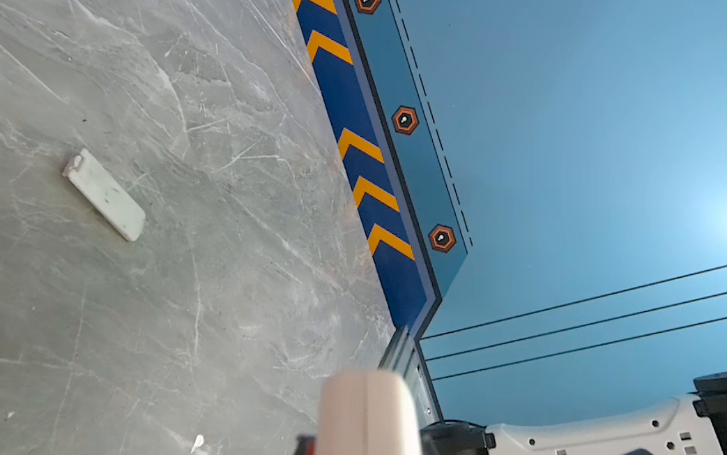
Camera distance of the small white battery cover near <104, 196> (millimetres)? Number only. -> 290
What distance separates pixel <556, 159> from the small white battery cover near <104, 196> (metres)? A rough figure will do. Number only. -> 0.64
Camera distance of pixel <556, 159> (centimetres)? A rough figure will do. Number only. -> 73
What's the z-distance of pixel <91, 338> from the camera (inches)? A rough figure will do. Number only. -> 11
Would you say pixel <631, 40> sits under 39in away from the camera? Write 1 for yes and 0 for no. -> 1
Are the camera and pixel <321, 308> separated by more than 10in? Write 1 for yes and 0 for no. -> 1
